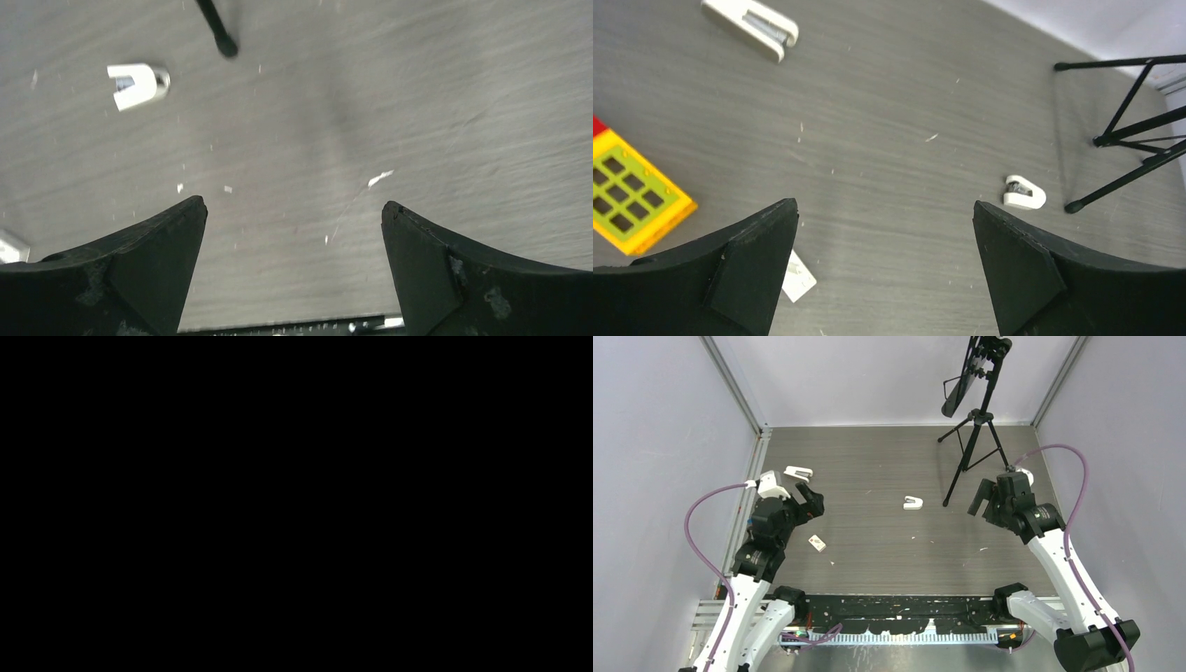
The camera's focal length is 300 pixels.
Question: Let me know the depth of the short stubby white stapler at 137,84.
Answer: about 32.2 centimeters

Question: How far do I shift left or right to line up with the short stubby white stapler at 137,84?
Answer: left 17.0 centimeters

